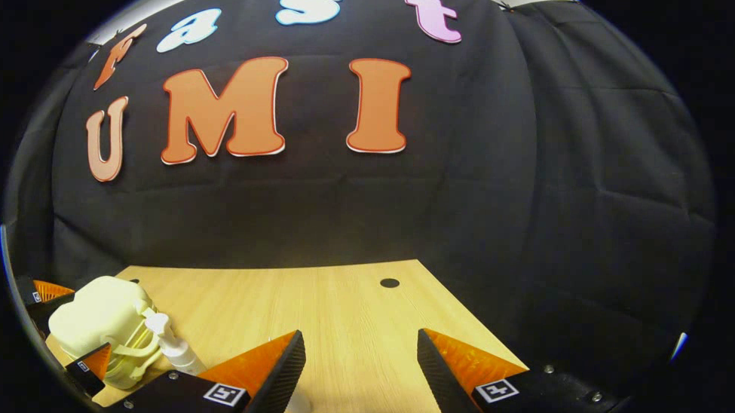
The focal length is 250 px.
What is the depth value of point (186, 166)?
Estimated at 51.6 cm.

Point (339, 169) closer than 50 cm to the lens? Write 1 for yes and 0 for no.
0

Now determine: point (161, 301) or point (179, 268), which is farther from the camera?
Point (179, 268) is the farther one.

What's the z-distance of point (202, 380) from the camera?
5.5 cm.

